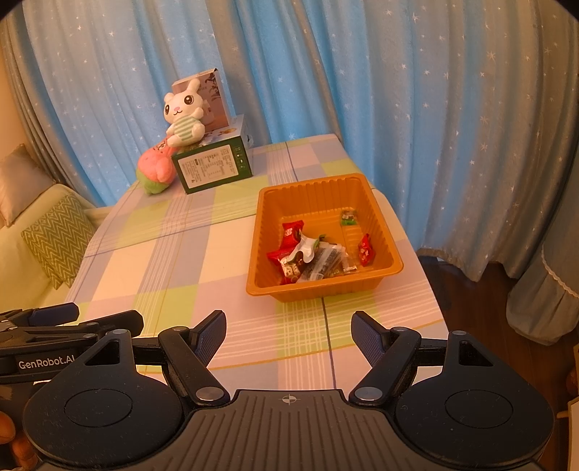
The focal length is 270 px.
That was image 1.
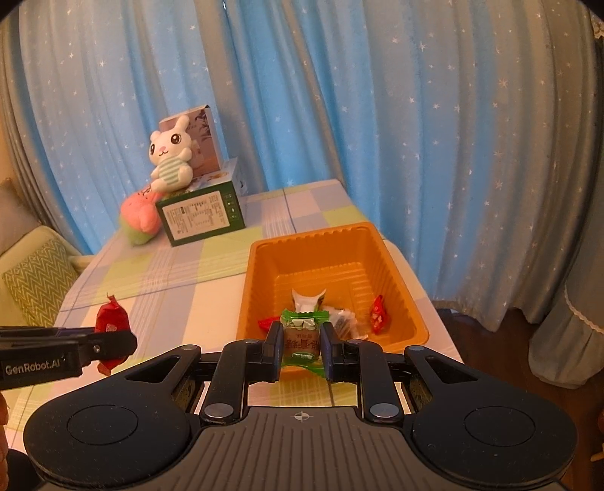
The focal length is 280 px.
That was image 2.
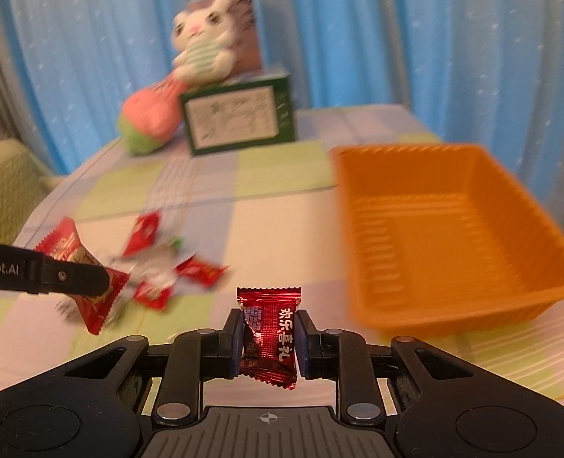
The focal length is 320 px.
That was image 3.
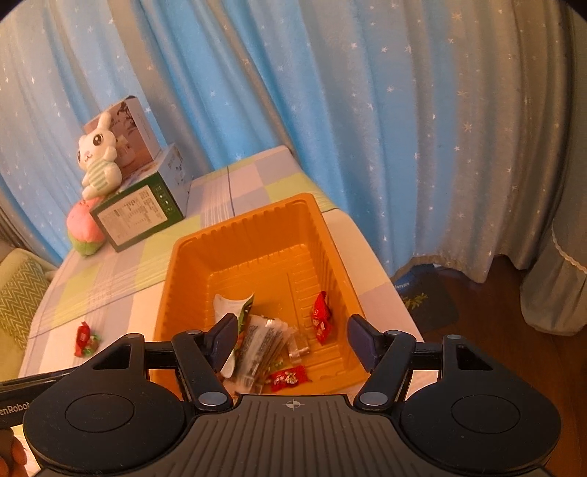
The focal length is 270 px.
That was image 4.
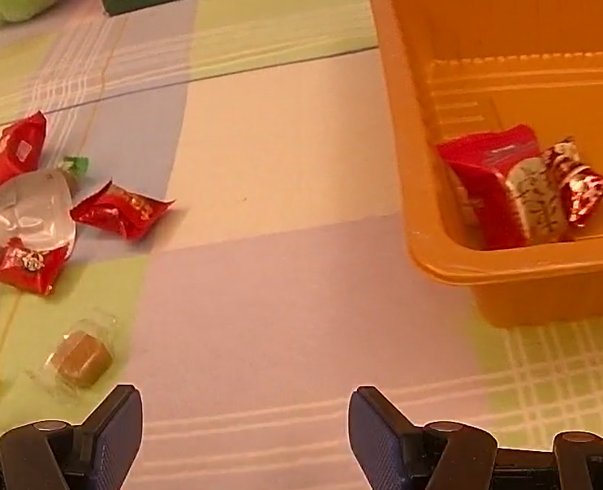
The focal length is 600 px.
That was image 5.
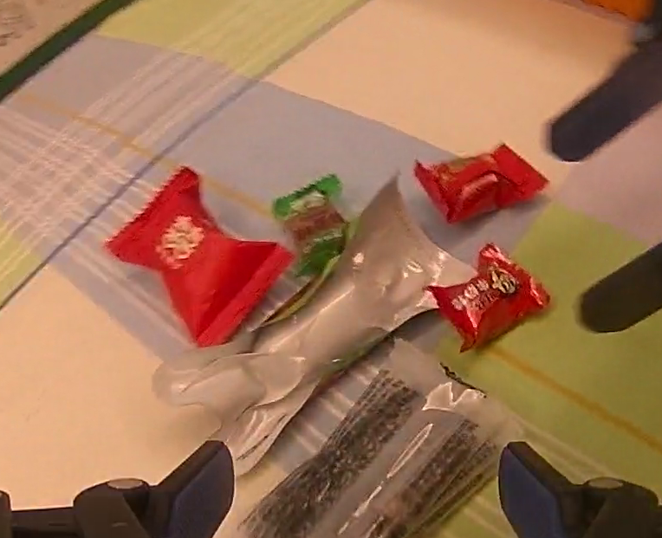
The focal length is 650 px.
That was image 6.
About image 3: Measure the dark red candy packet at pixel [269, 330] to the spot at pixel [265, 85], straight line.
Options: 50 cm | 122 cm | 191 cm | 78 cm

50 cm

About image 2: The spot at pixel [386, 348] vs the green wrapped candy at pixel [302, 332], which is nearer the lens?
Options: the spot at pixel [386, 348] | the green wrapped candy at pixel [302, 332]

the green wrapped candy at pixel [302, 332]

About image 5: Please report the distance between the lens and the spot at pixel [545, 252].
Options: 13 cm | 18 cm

18 cm

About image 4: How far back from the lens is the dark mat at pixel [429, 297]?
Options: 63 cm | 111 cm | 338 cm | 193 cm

111 cm

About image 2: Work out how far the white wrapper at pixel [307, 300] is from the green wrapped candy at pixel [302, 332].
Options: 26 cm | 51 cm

26 cm

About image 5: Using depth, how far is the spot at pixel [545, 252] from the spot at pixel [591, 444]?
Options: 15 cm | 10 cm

10 cm

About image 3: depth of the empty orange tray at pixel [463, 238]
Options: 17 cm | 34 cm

34 cm

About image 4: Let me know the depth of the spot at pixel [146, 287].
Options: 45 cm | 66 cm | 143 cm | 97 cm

45 cm

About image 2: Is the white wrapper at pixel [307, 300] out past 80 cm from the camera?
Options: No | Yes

No

